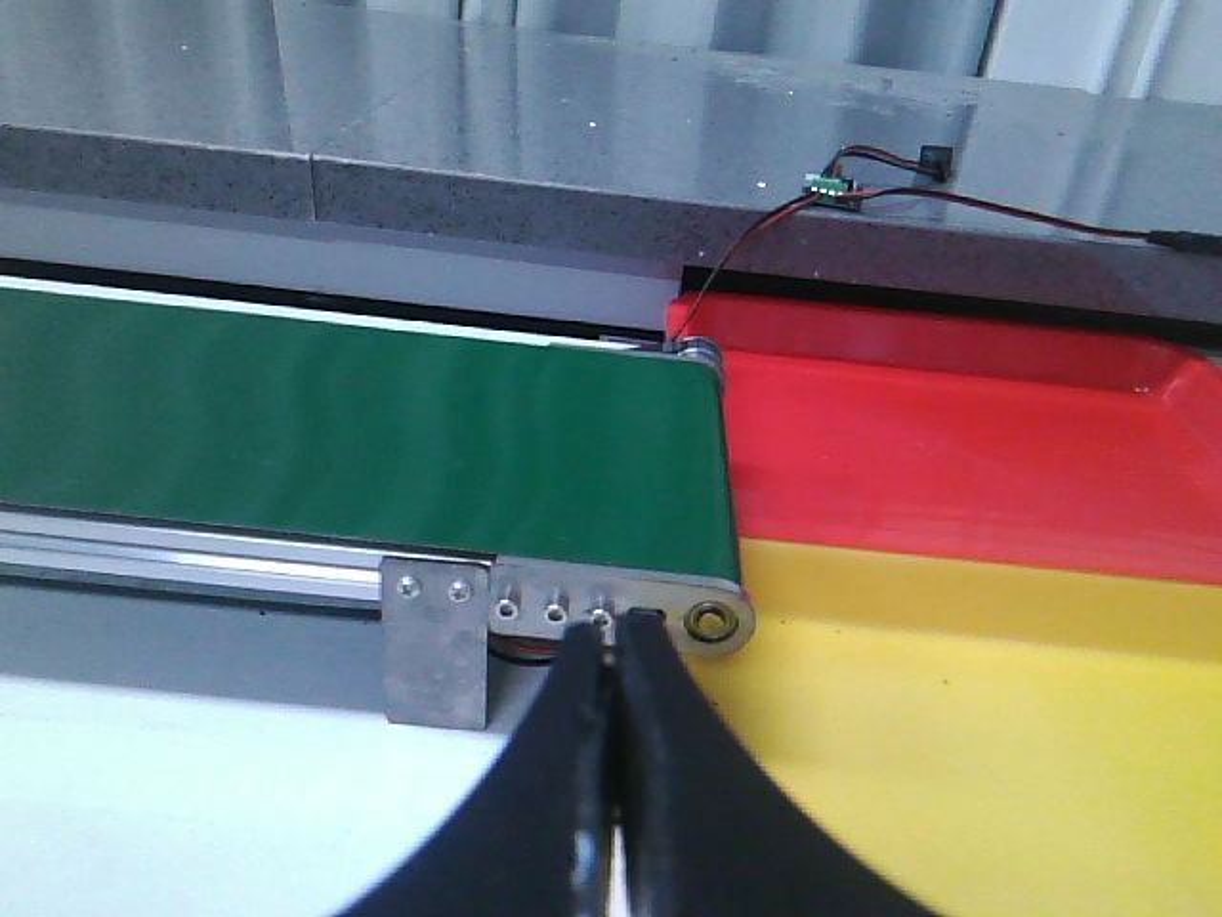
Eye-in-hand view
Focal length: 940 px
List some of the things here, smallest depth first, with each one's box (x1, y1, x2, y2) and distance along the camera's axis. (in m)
1. yellow mat: [691, 541, 1222, 917]; 0.330 m
2. red tray: [687, 294, 1222, 583]; 0.519 m
3. small green circuit board: [802, 174, 861, 210]; 0.549 m

